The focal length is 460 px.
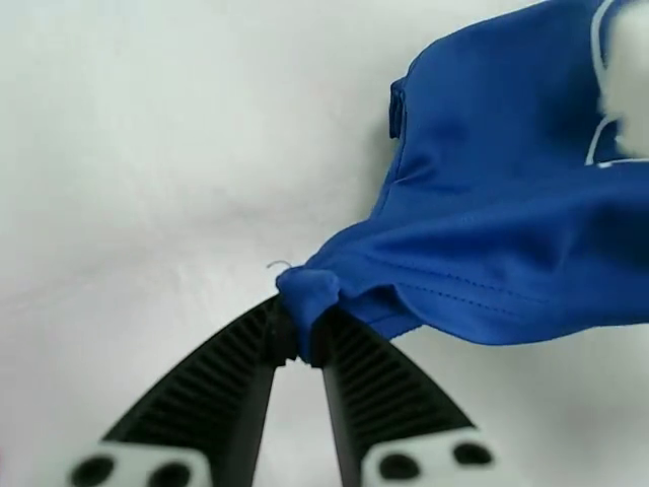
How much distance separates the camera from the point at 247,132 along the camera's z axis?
27.6 cm

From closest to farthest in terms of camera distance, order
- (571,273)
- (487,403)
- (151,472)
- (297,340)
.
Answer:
(151,472) → (297,340) → (571,273) → (487,403)

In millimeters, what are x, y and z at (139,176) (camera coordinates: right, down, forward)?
(-115, -42, 287)

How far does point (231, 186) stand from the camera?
0.278 meters

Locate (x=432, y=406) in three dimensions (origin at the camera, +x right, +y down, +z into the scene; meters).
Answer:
(0.021, 0.031, 0.089)

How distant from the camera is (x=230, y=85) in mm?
278

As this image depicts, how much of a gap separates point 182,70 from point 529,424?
0.950 ft

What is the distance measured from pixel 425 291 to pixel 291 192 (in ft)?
0.477

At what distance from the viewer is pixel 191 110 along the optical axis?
0.923ft

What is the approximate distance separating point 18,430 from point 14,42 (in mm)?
256

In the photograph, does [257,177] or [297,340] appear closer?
[297,340]

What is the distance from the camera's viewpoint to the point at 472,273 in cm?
14.9

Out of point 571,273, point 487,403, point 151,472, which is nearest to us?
point 151,472

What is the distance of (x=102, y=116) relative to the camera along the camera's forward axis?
0.290 meters

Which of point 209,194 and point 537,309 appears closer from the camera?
point 537,309

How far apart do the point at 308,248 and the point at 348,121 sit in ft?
0.255

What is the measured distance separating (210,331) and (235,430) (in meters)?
0.205

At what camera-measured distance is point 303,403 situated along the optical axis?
10.80 inches

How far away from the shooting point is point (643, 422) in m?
0.246

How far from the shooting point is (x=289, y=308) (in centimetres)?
12.9

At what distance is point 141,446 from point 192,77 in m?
0.250

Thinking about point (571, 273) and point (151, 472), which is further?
point (571, 273)

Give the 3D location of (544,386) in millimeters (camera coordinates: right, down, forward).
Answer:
(121, 79, 254)
